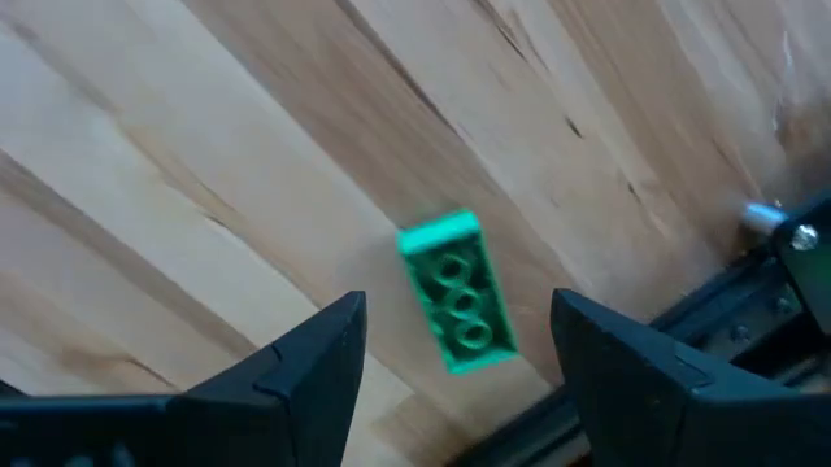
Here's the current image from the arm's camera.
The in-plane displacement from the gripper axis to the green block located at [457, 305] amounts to 0.004 meters to the right and 0.034 meters down.
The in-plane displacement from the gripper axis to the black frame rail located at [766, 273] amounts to 0.148 meters to the right and 0.028 meters down.
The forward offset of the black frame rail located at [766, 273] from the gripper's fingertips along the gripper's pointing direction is 0.078 meters.
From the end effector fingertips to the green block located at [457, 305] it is 0.068 meters.
